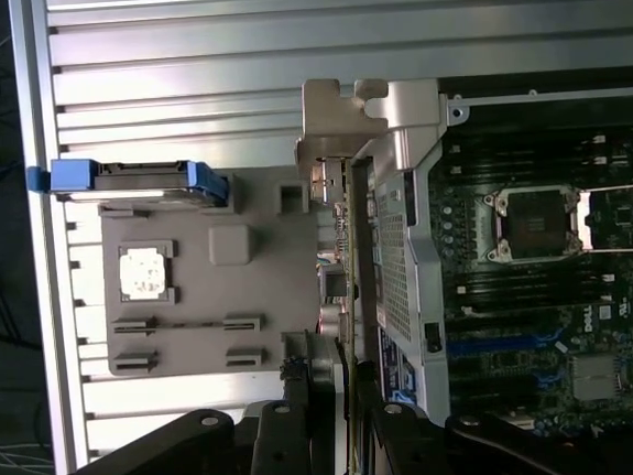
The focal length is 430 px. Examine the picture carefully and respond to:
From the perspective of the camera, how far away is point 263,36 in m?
0.444

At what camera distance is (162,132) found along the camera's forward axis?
443mm

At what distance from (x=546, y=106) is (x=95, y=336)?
461 mm

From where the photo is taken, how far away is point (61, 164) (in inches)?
11.07

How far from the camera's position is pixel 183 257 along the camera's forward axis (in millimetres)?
439

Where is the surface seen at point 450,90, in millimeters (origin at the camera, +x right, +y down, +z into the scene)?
(87, -94, 283)

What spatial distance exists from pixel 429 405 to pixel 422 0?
39.2cm

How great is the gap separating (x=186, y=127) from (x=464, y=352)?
14.28 inches

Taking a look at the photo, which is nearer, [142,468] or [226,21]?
[142,468]

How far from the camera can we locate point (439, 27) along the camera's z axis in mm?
451

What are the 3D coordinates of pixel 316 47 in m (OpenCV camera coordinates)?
(0.000, -0.193, 0.446)

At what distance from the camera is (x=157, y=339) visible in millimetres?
438

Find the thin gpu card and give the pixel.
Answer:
(341,198)

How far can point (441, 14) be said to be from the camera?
1.480 feet

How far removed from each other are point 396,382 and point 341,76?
312 millimetres

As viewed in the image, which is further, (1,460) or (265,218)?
(1,460)

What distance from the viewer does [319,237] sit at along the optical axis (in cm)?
45.1

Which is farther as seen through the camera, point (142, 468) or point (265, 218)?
point (265, 218)
